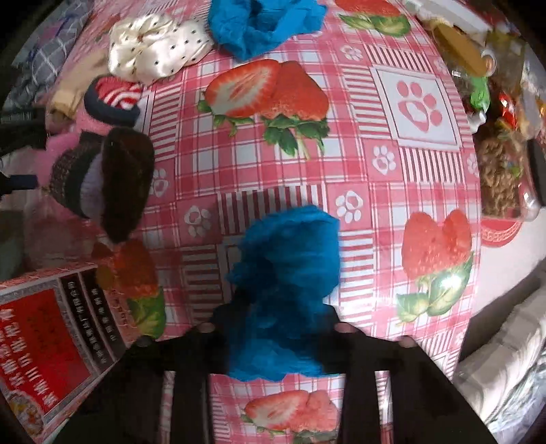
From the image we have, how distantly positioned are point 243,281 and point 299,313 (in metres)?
0.035

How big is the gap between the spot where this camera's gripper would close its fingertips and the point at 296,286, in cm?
3.6

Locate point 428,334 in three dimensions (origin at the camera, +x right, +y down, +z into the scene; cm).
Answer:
(12.7, 8.4, 12.5)

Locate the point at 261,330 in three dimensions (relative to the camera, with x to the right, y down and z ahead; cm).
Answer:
(-0.6, 4.3, 8.7)

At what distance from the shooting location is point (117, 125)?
0.105m

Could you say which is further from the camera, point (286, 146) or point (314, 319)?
point (286, 146)

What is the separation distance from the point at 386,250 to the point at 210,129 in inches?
5.47

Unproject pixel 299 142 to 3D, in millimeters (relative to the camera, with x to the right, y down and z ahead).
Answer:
(15, -55, 120)

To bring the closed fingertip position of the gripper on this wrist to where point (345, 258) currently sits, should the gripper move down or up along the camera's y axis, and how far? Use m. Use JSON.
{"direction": "up", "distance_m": 0.021}

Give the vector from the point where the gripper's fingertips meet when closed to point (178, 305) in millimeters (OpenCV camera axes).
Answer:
(-68, 14, 0)

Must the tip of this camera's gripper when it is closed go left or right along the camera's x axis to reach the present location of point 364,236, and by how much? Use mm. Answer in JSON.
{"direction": "right", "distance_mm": 54}

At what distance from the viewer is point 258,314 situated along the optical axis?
93 millimetres

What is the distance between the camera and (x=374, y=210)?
0.398 feet

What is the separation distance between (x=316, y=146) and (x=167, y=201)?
0.101 metres

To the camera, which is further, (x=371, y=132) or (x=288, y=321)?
(x=371, y=132)

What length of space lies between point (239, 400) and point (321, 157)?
0.637 ft

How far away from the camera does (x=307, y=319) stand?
8.9 cm

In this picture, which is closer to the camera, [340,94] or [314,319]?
[314,319]

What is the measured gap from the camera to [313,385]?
130mm

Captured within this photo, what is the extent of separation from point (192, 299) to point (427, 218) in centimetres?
17.2

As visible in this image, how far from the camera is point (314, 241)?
0.101 metres

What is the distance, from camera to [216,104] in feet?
0.392

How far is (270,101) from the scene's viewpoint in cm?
11.9

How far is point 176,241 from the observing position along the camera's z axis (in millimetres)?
126

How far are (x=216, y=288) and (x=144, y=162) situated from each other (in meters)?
0.090
